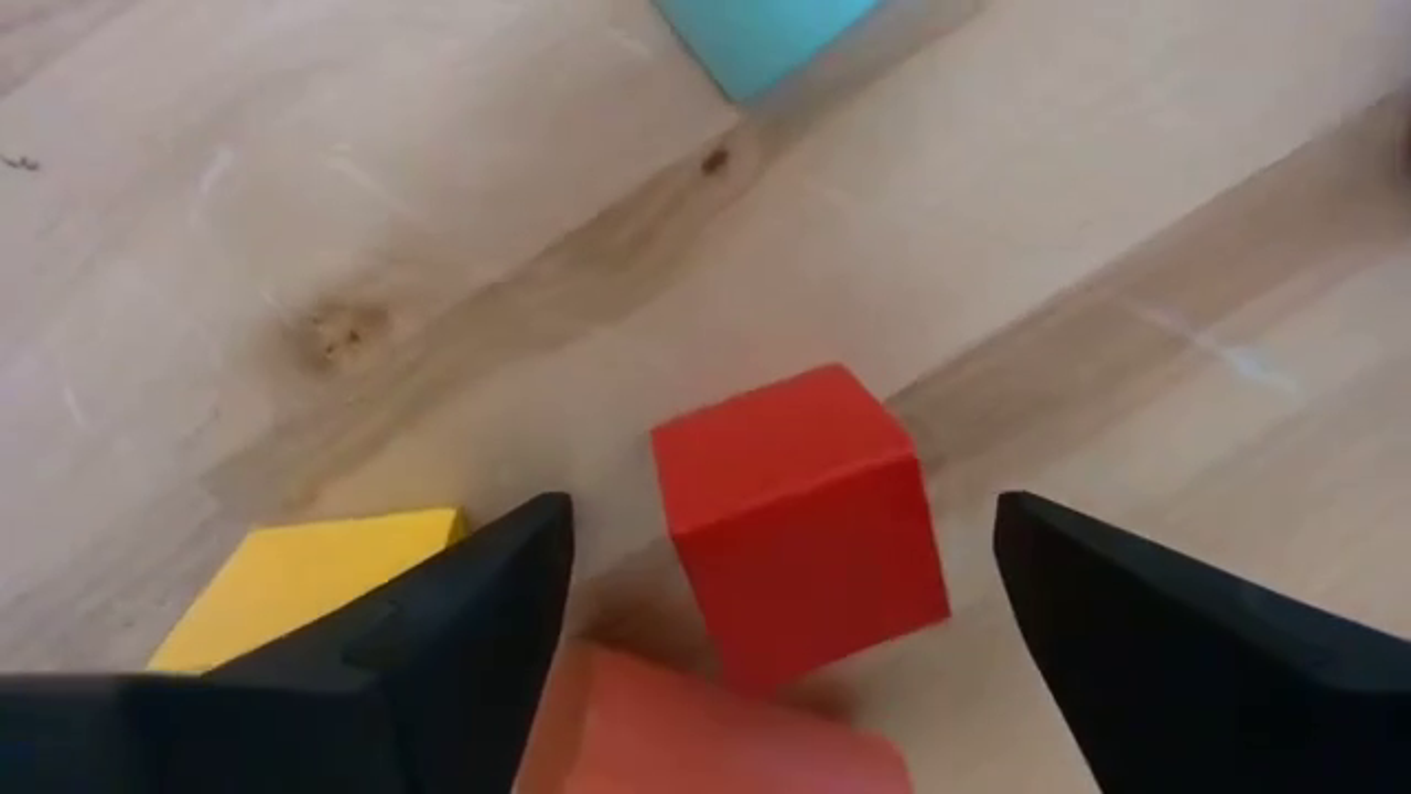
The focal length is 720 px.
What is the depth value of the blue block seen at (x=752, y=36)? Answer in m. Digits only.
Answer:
0.077
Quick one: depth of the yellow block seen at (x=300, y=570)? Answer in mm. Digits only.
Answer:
94
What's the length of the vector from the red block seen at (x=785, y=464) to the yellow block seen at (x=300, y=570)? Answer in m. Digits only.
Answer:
0.066
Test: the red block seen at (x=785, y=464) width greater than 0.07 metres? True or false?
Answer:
false
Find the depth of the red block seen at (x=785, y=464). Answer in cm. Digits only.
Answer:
8.6
